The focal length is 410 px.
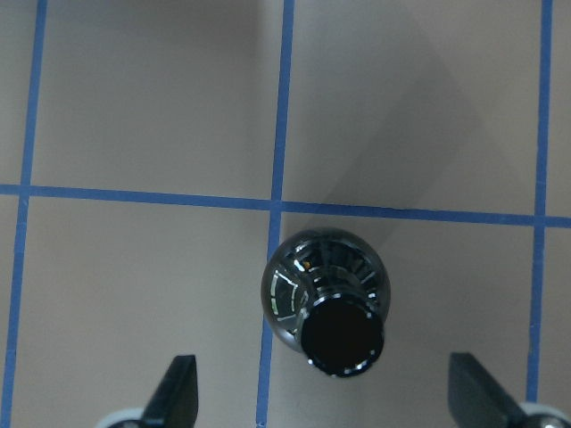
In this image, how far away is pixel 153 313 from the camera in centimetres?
38.5

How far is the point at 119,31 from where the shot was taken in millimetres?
396

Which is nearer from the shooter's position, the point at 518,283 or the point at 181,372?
the point at 181,372

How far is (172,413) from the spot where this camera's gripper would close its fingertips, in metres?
0.063

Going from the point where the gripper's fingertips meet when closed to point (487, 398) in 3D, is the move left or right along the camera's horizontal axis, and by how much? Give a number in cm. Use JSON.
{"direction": "right", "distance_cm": 4.5}

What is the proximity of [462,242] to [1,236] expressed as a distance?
434 mm

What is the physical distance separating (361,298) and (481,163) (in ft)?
0.988

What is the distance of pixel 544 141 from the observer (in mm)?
379

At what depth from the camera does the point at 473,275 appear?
1.236 ft

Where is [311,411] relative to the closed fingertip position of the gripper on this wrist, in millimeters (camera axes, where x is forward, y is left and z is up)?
(216, -9, -122)

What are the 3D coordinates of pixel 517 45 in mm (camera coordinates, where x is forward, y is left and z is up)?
(383, -213, 156)

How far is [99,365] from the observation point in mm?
385

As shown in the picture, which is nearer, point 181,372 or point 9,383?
point 181,372

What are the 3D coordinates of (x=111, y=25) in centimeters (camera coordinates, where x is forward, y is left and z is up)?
(39.6, 17.1, 18.1)

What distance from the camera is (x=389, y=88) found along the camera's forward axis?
1.266ft

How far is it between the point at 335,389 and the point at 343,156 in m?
0.214

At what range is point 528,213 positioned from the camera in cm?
37.7

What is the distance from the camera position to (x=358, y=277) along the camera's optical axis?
0.697 feet

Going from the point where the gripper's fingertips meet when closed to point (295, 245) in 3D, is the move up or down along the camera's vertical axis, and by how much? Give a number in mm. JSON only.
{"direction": "up", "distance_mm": 41}

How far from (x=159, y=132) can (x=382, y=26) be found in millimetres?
233

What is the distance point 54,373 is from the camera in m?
0.386

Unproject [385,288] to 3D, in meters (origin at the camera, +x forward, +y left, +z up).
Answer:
(0.232, -0.054, -0.042)

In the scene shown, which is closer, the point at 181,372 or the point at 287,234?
the point at 181,372

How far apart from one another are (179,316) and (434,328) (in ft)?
0.771

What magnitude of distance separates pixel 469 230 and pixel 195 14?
0.328 meters
